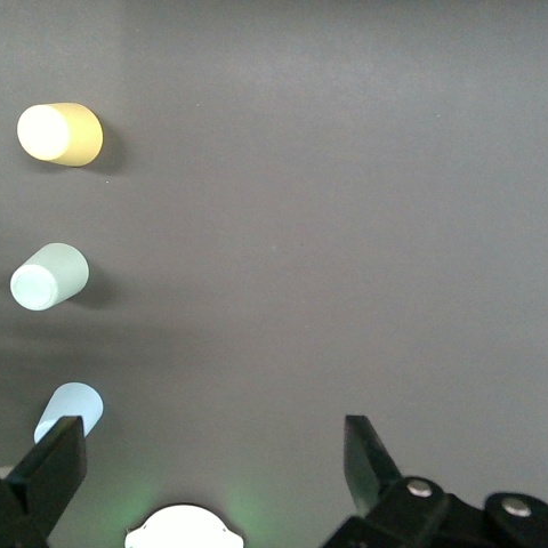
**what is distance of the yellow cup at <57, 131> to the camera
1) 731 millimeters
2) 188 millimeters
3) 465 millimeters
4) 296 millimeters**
3) 465 millimeters

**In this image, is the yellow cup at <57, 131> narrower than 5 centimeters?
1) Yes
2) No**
2) No

